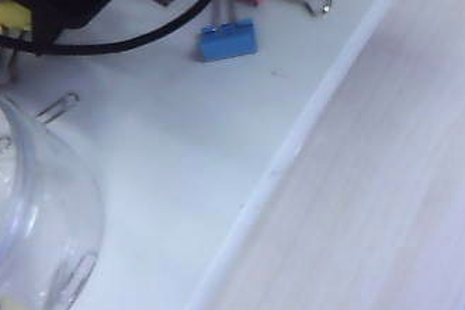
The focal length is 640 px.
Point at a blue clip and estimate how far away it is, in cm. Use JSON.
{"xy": [232, 39], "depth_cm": 29.9}
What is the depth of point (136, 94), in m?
0.302
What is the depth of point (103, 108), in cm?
30.1
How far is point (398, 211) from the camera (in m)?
0.320
